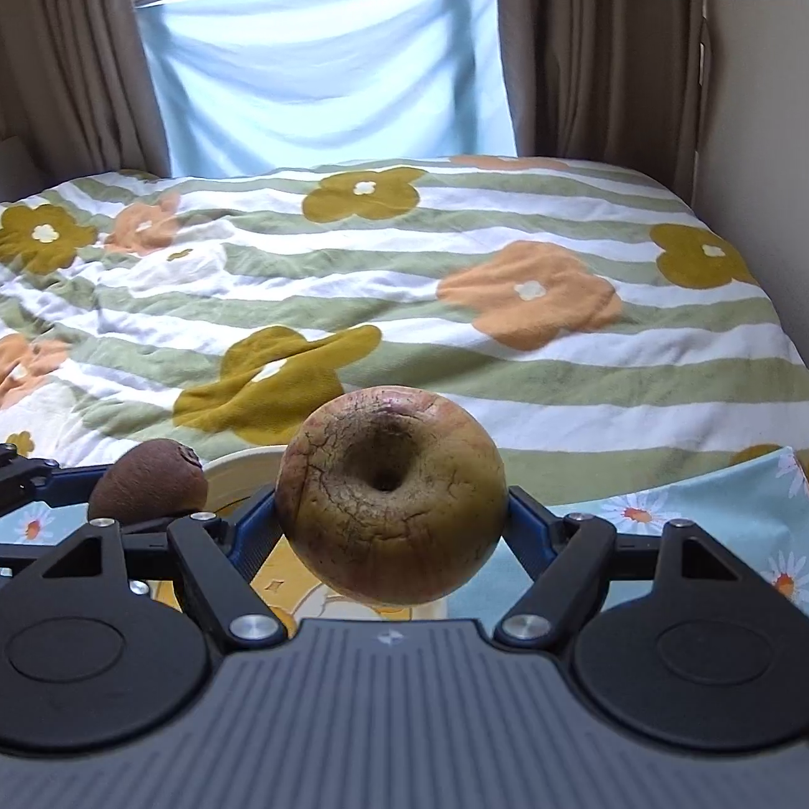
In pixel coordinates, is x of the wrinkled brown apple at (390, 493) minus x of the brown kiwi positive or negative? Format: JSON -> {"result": "positive"}
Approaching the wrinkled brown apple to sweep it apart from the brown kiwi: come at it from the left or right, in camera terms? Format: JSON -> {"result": "left"}
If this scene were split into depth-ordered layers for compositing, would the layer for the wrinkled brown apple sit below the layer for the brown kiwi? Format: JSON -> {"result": "no"}
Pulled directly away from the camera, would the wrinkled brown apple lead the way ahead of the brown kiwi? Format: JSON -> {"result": "no"}
